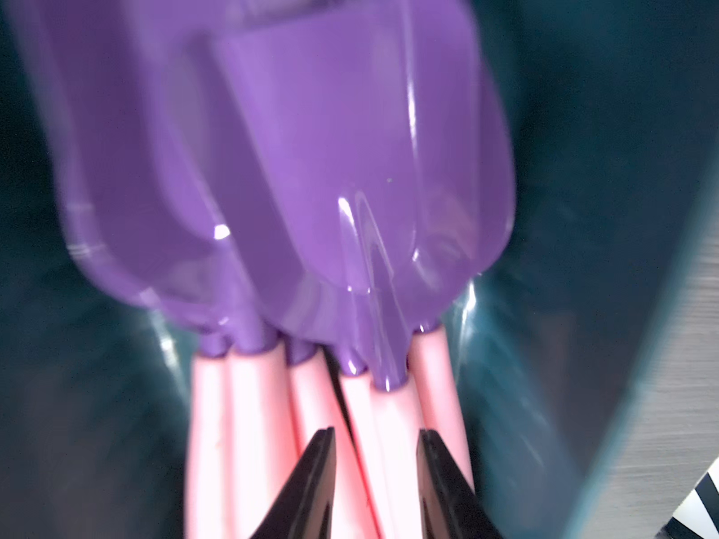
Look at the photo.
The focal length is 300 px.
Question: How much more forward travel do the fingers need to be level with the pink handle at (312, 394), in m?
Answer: 0.018 metres.

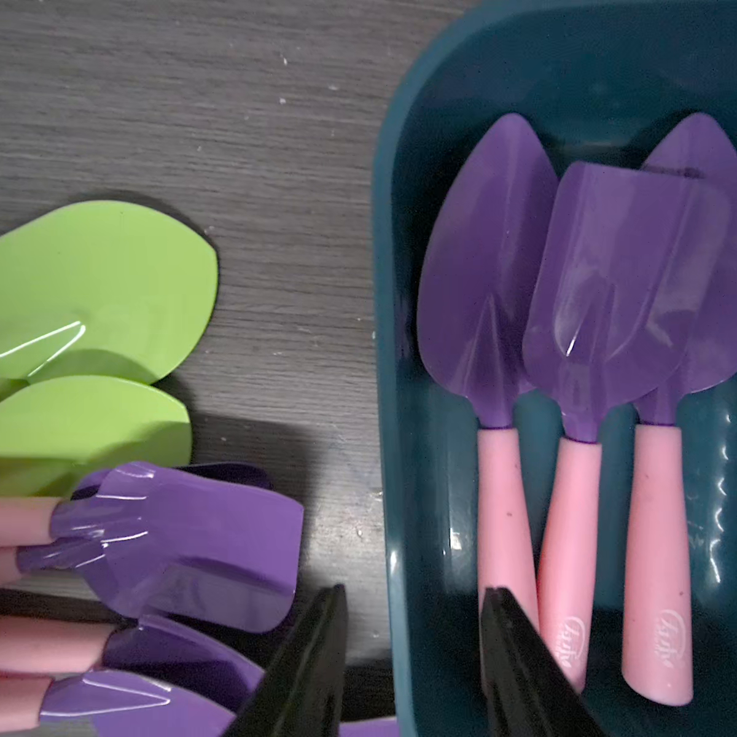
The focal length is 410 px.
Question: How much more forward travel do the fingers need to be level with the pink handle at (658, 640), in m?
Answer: 0.034 metres.

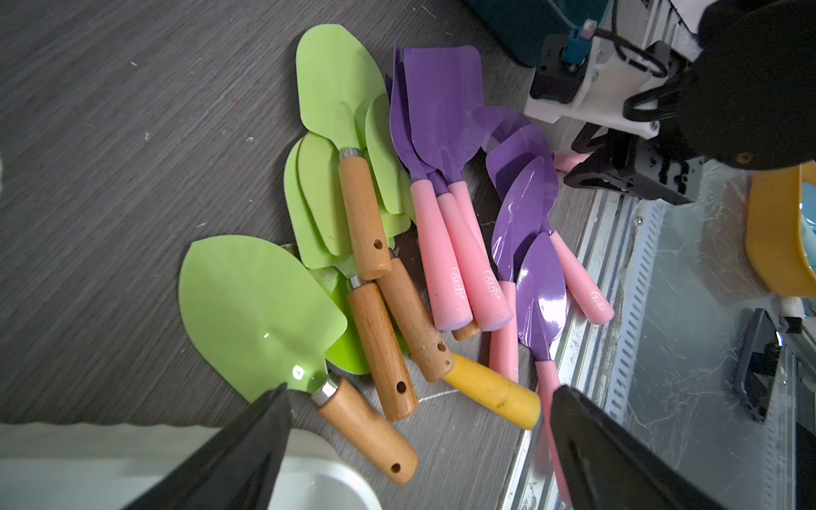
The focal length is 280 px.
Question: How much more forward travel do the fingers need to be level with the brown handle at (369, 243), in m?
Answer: 0.093 metres.

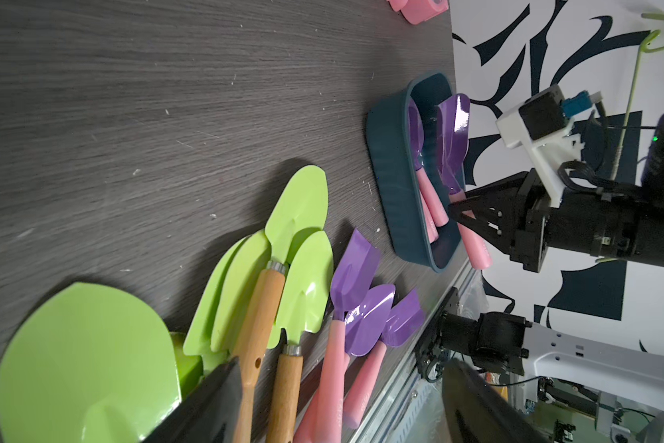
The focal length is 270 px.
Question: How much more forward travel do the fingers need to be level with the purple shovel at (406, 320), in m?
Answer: 0.240 metres.

